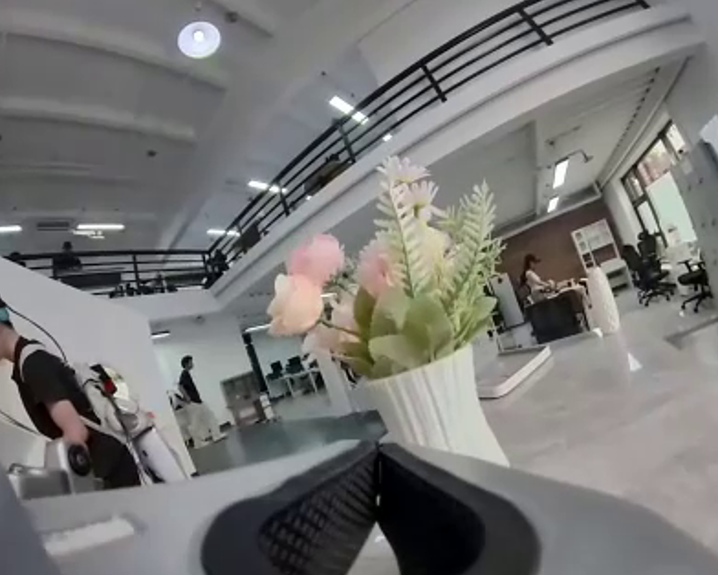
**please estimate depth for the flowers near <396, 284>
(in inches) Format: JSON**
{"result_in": 5.9}

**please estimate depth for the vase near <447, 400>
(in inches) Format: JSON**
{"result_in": 5.7}

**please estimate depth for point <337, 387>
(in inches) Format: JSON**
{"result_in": 142.2}

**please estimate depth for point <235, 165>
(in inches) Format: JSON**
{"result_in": 198.6}

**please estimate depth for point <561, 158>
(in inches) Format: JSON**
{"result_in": 135.5}

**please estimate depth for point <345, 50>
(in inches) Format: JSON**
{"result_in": 138.3}

